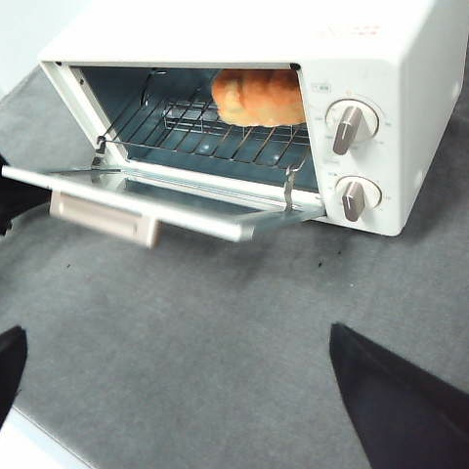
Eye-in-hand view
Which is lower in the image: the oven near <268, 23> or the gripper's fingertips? the gripper's fingertips
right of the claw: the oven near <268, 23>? yes
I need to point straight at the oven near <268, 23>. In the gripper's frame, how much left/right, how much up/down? right 68 millimeters, then up 99 millimeters
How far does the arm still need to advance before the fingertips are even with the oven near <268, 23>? roughly 263 millimeters
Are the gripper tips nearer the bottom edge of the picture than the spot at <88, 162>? yes
